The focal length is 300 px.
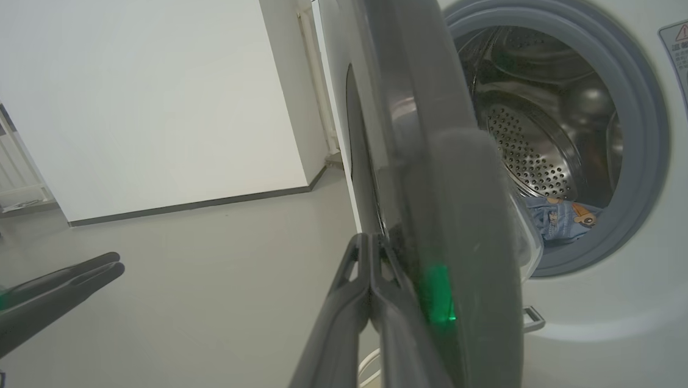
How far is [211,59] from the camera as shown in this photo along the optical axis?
69.93 inches

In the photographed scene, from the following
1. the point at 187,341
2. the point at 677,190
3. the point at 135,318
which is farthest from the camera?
the point at 135,318

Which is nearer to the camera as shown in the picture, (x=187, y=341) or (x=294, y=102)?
(x=187, y=341)

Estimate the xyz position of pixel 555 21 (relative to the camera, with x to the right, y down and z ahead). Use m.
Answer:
(0.188, -0.154, 0.265)

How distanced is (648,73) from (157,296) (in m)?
1.34

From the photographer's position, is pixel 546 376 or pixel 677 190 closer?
pixel 677 190

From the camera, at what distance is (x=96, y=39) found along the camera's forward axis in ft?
5.88

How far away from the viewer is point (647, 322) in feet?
0.86

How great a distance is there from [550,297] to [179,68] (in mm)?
2069

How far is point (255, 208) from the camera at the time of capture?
1850 mm

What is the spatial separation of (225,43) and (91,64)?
85.2 centimetres

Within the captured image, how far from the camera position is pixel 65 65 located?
73.38 inches

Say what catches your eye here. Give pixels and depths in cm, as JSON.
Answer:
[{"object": "washing machine", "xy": [671, 267], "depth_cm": 24.5}]

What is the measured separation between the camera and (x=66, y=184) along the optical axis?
2186mm

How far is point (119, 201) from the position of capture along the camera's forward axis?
220.6 centimetres

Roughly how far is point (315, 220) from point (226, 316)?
661 millimetres

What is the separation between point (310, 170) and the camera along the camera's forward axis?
80.76 inches

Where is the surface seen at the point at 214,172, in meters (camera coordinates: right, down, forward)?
(-0.863, -0.137, 2.040)
